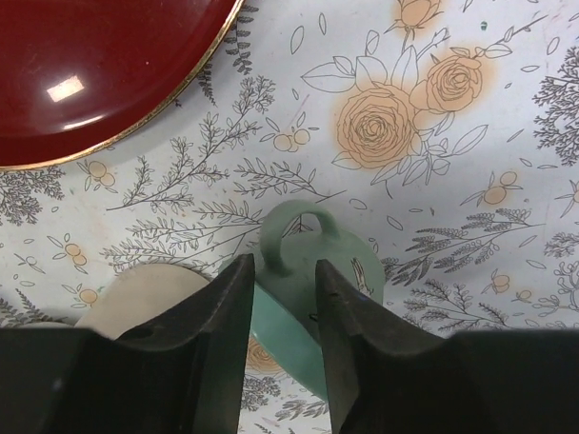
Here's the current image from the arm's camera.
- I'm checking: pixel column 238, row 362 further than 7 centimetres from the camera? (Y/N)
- Y
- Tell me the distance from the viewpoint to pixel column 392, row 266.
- 22.8 centimetres
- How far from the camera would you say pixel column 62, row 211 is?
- 22.1 centimetres
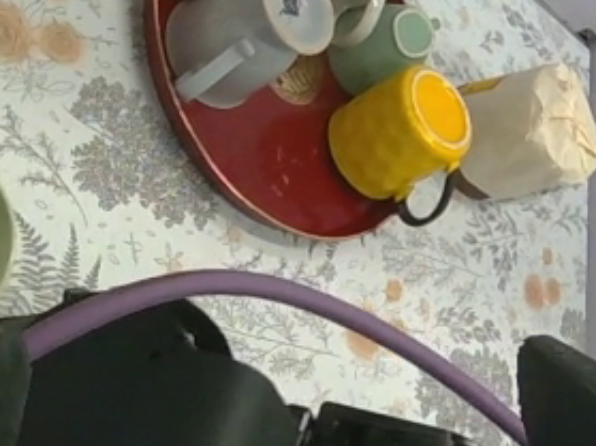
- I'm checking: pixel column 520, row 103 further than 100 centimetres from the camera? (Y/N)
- N
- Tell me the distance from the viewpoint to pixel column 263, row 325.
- 62.7 centimetres
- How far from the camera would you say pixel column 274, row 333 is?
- 63.3 centimetres
